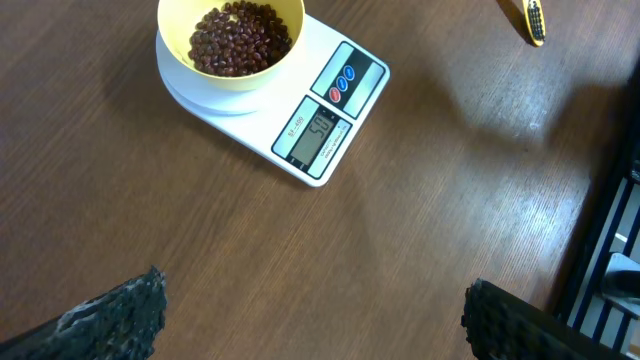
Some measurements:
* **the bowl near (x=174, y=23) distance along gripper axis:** 235 millimeters
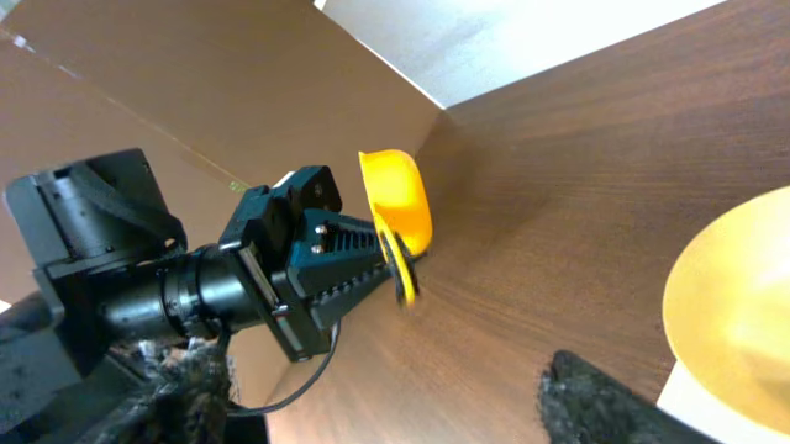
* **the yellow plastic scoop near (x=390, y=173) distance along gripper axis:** 136 millimeters
